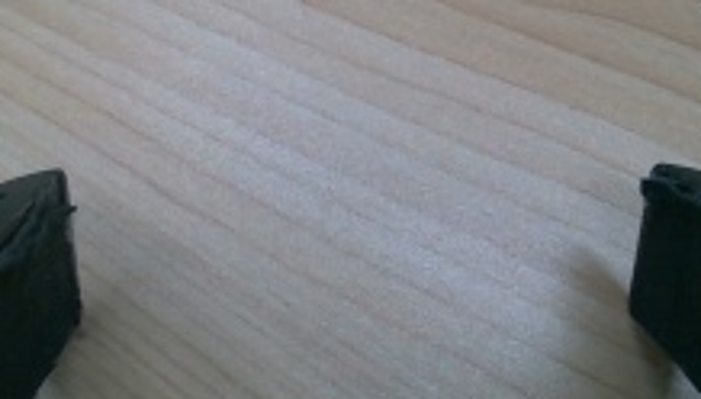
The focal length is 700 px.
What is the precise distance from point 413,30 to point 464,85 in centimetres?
1.4

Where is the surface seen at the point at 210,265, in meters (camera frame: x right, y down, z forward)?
(-0.021, 0.010, 0.106)

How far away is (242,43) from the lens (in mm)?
123

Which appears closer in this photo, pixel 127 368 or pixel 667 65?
pixel 127 368

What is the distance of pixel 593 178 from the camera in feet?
0.383

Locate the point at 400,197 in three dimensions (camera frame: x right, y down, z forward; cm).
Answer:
(0.8, 0.0, 11.3)

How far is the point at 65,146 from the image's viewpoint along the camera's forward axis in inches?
4.42

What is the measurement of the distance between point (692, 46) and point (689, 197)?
0.060 metres

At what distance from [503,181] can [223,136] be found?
0.152ft

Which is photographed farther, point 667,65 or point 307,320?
point 667,65

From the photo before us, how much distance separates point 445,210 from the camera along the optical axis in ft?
0.367

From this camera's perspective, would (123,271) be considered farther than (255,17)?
No

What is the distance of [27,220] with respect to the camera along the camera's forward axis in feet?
0.240

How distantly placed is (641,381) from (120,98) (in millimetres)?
92

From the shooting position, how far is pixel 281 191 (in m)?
0.111

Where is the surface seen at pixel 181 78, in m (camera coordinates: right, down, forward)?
(-0.029, -0.021, 0.119)

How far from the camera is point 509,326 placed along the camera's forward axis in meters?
0.105

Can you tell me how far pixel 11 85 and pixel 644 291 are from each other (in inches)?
4.17

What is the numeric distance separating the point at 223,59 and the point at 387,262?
0.046 m

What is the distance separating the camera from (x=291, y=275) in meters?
0.106

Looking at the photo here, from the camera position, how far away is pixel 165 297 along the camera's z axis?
0.339 feet
